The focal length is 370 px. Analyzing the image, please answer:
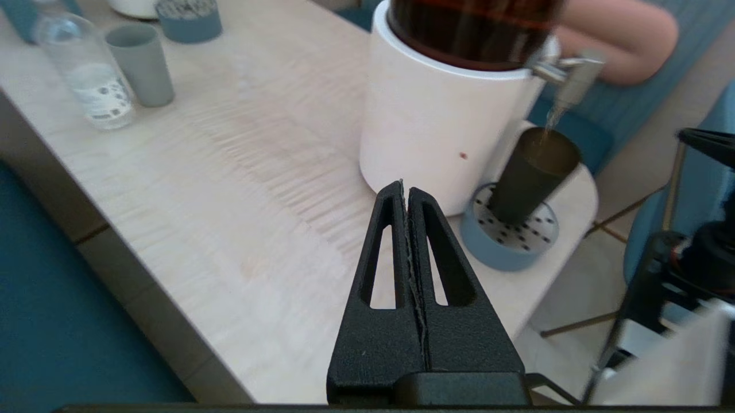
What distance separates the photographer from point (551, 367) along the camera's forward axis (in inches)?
45.99

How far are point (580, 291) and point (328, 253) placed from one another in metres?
1.197

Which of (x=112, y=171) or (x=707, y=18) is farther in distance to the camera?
(x=707, y=18)

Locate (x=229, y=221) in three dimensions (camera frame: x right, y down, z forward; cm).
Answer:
(-19.8, 1.4, 53.0)

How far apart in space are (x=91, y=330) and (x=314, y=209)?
0.523 meters

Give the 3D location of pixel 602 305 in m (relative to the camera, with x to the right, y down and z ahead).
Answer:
(0.830, 0.334, 1.321)

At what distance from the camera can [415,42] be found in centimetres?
39.0

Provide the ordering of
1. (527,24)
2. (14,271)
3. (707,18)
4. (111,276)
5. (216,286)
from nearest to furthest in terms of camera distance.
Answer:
1. (527,24)
2. (216,286)
3. (14,271)
4. (707,18)
5. (111,276)

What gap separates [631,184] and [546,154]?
1101 mm

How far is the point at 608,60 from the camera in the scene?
109.2cm

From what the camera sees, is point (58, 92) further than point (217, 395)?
No

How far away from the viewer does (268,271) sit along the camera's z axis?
19.09 inches

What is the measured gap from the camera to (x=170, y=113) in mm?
666

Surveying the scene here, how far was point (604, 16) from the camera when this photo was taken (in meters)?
1.028

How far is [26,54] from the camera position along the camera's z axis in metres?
0.737

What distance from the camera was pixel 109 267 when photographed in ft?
4.161

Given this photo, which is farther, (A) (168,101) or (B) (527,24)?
(A) (168,101)

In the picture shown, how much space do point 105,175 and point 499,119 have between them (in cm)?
56.8

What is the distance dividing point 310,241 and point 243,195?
0.131m

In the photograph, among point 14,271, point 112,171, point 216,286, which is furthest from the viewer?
point 14,271

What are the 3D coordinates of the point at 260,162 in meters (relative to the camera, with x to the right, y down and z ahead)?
(-0.177, -0.080, 0.611)

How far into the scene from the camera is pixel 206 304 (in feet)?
1.470

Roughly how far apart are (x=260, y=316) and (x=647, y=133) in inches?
51.66
